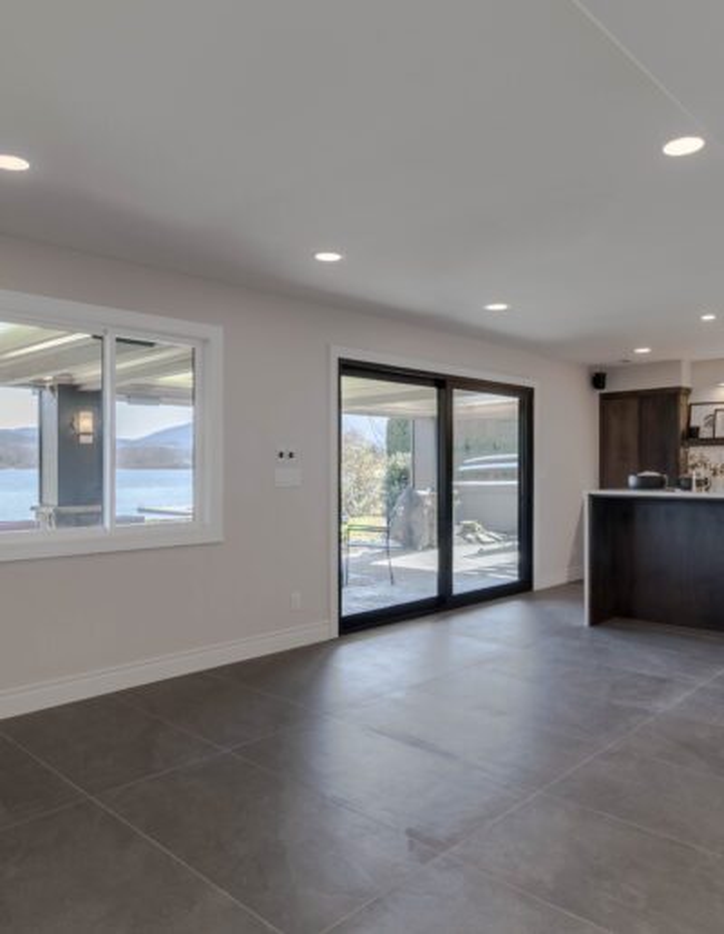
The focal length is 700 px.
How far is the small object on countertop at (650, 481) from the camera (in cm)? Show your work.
Edges: (627, 480), (667, 480)
Physical size ≈ 33.6 cm
Size in the image = 667 − 627 = 40 px
Depth = focal length × physical size ÷ size in the image = 700 × 33.6 ÷ 40 = 588.0 cm
